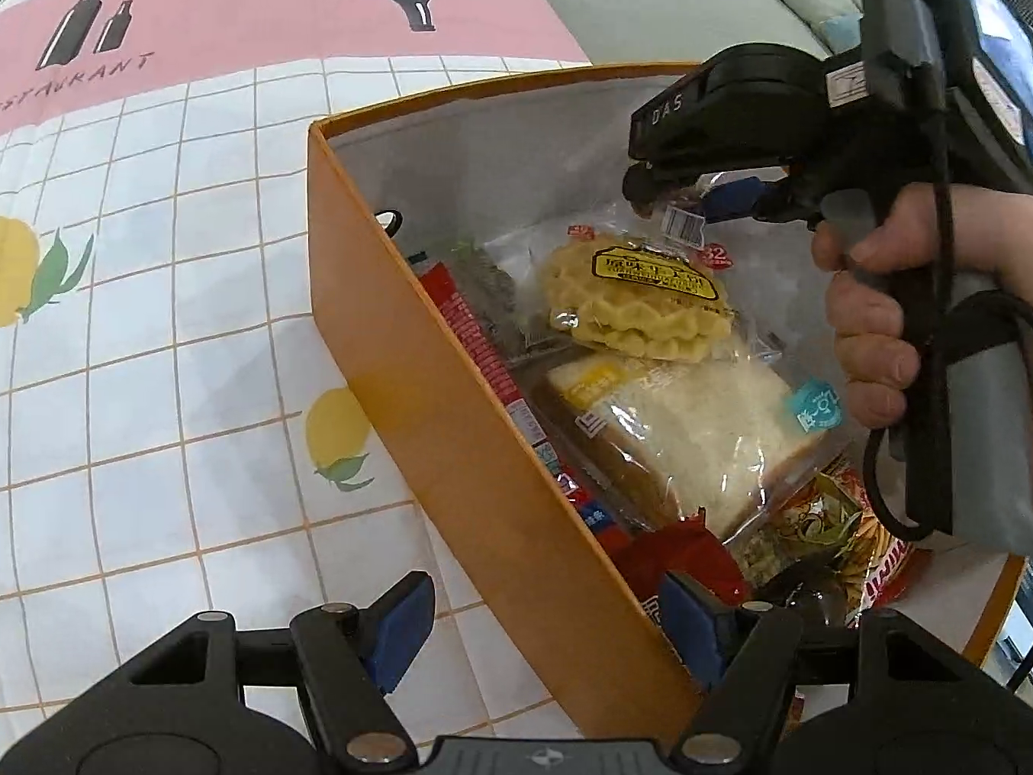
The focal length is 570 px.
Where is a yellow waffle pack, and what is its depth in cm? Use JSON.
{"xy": [638, 304], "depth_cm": 24.0}
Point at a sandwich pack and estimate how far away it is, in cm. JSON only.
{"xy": [696, 426], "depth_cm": 23.7}
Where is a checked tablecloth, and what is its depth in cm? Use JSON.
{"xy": [123, 365], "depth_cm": 20.5}
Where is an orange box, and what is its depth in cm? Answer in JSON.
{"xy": [467, 426], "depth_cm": 15.6}
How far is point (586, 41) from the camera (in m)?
0.394
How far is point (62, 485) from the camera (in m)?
0.180
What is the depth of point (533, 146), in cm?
22.3
